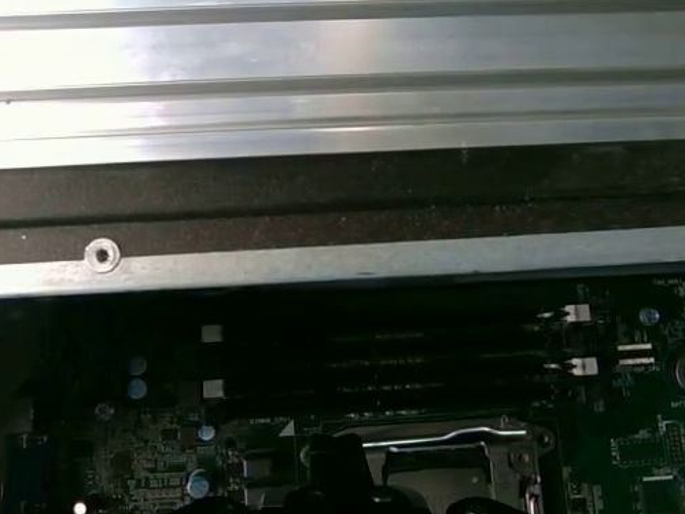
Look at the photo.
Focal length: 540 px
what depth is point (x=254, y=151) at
Approximately 25.5 cm.
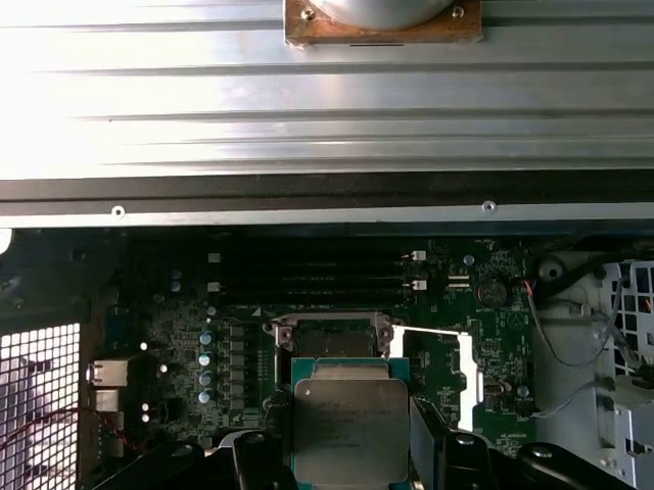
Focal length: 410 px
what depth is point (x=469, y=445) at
Approximately 10.3 cm.
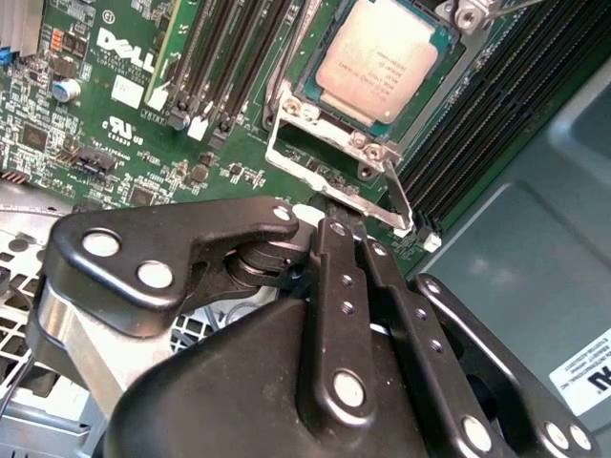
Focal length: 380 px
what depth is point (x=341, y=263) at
Approximately 10.1 cm.
